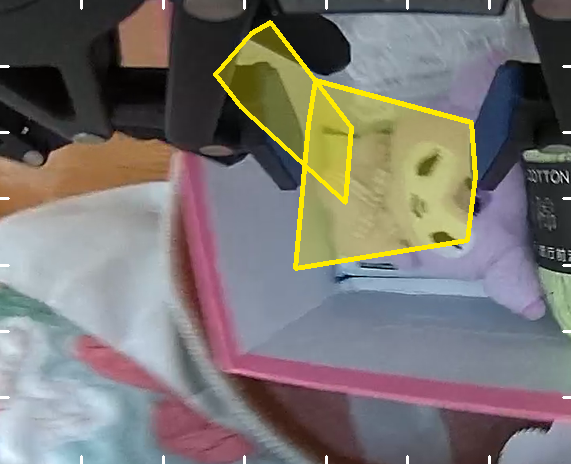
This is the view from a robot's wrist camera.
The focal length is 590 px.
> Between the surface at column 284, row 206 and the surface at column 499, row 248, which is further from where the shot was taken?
The surface at column 284, row 206
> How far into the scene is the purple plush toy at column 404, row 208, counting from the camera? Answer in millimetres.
~250 millimeters
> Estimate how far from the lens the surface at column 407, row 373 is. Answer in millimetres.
~228 millimeters
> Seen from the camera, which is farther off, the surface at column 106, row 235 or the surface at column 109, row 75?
The surface at column 106, row 235
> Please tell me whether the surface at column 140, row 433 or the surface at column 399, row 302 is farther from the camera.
The surface at column 399, row 302
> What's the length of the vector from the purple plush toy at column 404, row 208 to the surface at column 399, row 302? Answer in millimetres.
~65 millimeters
